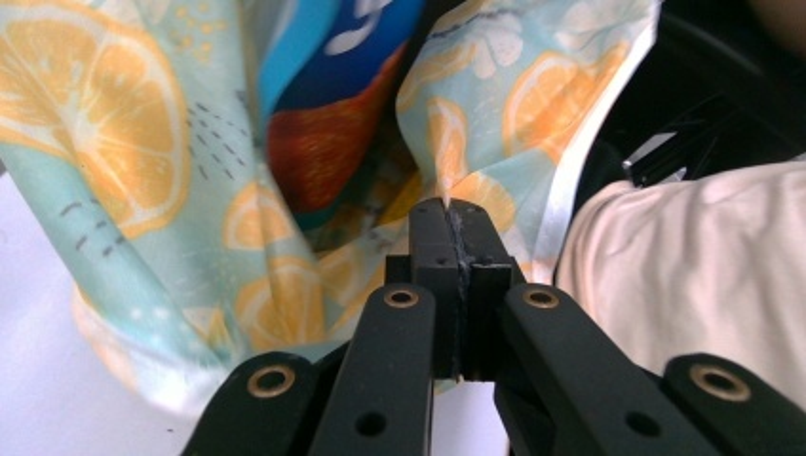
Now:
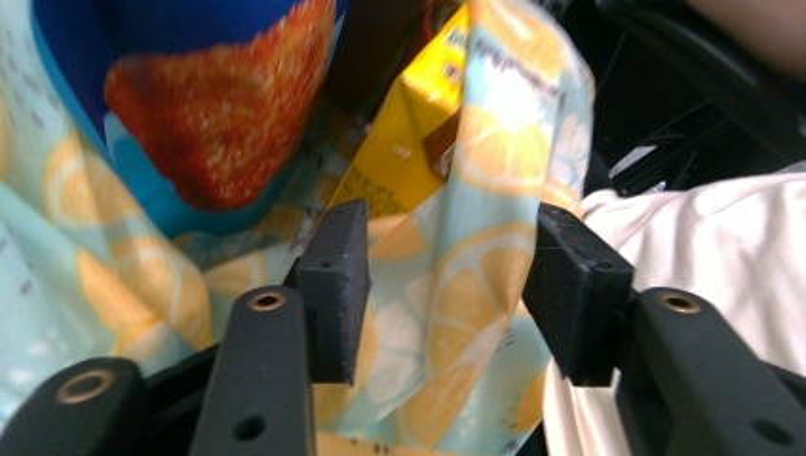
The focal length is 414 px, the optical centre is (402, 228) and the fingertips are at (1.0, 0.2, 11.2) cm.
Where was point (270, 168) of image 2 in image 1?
[347, 176]
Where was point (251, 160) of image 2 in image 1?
[337, 172]
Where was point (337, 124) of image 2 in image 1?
[387, 134]
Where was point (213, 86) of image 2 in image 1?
[328, 123]
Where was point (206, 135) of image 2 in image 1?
[311, 156]
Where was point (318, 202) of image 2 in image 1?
[375, 201]
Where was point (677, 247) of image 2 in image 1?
[686, 233]
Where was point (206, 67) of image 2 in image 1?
[328, 113]
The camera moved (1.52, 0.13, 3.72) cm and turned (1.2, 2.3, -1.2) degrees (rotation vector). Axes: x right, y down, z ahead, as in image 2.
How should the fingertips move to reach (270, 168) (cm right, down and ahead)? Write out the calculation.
Match in image 1: (347, 176)
Lens distortion: small
Without the rotation = (347, 176) rotated by (-1.2, -2.3, 1.2) degrees = (331, 183)
Shift in x = 331 − 270 = 61 px
Pixels from centre = 331 − 402 = -71 px
Depth = (focal length × move right − pixels from centre × move ahead) ÷ shift = (414 × 1.52 − (-71) × 3.72) ÷ 61 = (629.28 − (-264.12)) ÷ 61 = 893.4 ÷ 61 = 14.6 cm
Right of the camera = (x − centre x) × depth ÷ focal length = (270 − 402) × 14.6 ÷ 414 = -4.7 cm
Down from the camera = (y − centre y) × depth ÷ focal length = (168 − 228) × 14.6 ÷ 414 = -2.1 cm
Offset = (right, down, depth) − fingertips = (-4.7, -2.1, 14.6) − (1.0, 0.2, 11.2) = (-5.7, -2.3, 3.4) cm
Would closing now pinch that exact spot? no
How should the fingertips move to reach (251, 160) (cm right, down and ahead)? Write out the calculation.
Match in image 1: (337, 172)
Lens distortion: small
Without the rotation = (337, 172) rotated by (-1.2, -2.3, 1.2) degrees = (321, 179)
Shift in x = 321 − 251 = 70 px
Pixels from centre = 321 − 402 = -81 px
Depth = (focal length × move right − pixels from centre × move ahead) ÷ shift = (414 × 1.52 − (-81) × 3.72) ÷ 70 = (629.28 − (-301.32)) ÷ 70 = 930.6 ÷ 70 = 13.3 cm
Right of the camera = (x − centre x) × depth ÷ focal length = (251 − 402) × 13.3 ÷ 414 = -4.9 cm
Down from the camera = (y − centre y) × depth ÷ focal length = (160 − 228) × 13.3 ÷ 414 = -2.2 cm
Offset = (right, down, depth) − fingertips = (-4.9, -2.2, 13.3) − (1.0, 0.2, 11.2) = (-5.9, -2.4, 2.1) cm
Would closing now pinch that exact spot? no
